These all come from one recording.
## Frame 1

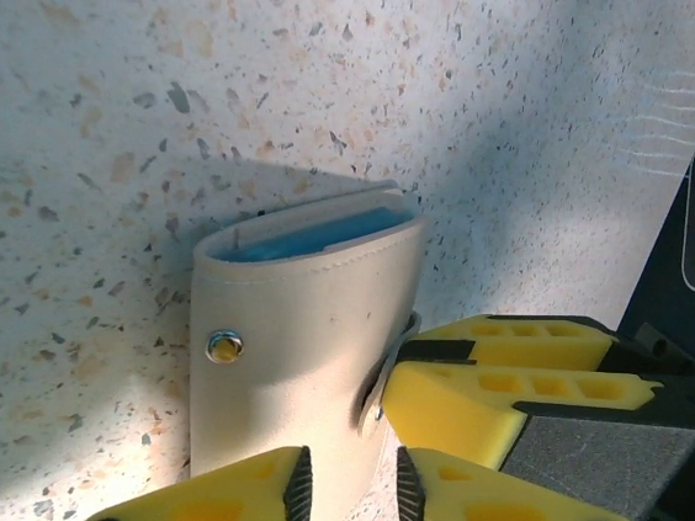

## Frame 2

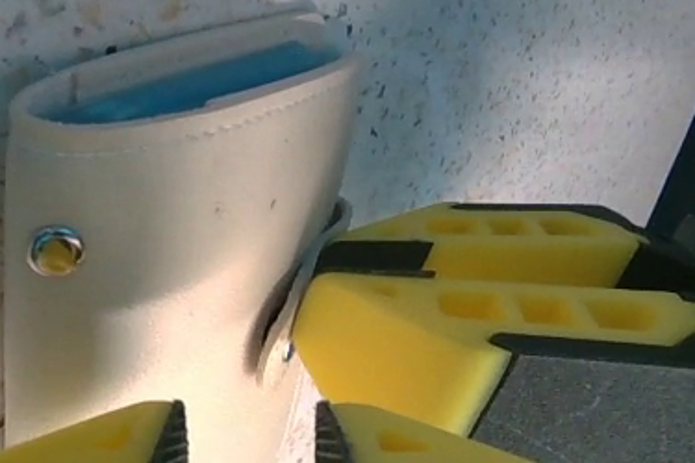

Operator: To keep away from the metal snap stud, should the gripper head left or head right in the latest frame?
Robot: right
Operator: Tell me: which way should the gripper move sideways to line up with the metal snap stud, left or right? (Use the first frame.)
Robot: left
